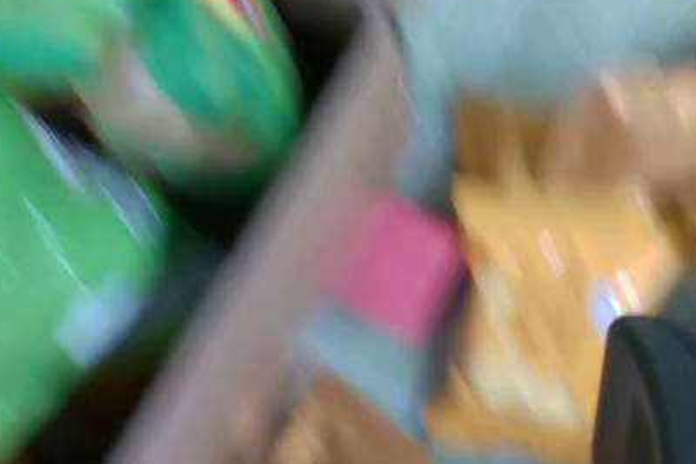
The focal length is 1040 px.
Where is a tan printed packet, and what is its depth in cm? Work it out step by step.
Location: (565, 262)
Opposite edges: (542, 455), (573, 190)
Size in pixels = sqrt((573 - 542)^2 + (455 - 190)^2) = 267 px
Physical size: about 9.8 cm
Distance from the camera = focal length * physical size / size in pixels = 1040 * 9.8 / 267 = 38.2 cm
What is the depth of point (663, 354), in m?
0.10
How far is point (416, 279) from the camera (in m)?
0.39
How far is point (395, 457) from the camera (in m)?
0.39
